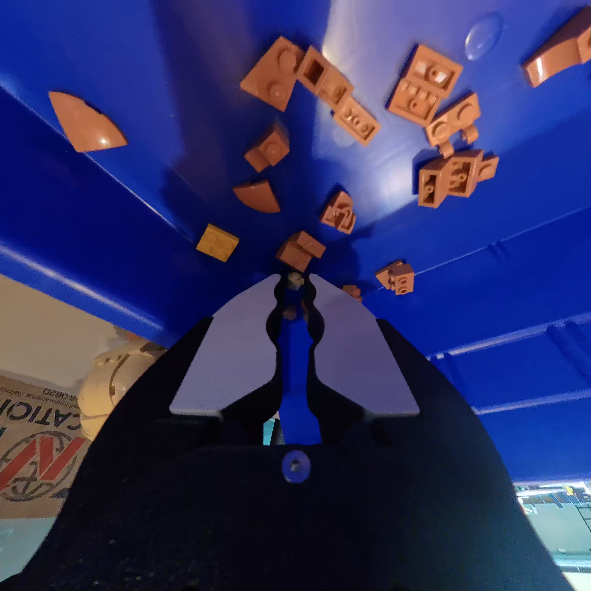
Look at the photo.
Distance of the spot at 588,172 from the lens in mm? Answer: The camera is 104 mm from the spot at 588,172.
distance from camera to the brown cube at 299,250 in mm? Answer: 125 mm or so.
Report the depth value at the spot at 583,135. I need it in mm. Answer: The spot at 583,135 sits about 93 mm away.
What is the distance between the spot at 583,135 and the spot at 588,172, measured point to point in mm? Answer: roughly 19 mm
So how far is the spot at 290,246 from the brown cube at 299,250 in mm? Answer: Roughly 5 mm in a straight line.
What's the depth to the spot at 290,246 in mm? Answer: I'd estimate 123 mm.
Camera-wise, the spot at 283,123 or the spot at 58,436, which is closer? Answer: The spot at 283,123.
